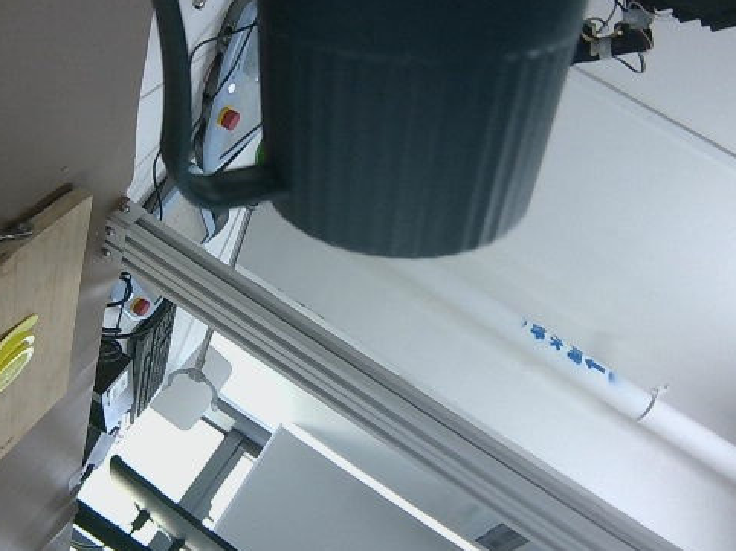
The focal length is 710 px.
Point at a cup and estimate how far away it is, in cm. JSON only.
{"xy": [429, 58], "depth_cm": 14.6}
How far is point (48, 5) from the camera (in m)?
0.416
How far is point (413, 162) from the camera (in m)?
0.162
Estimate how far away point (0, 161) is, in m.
0.464
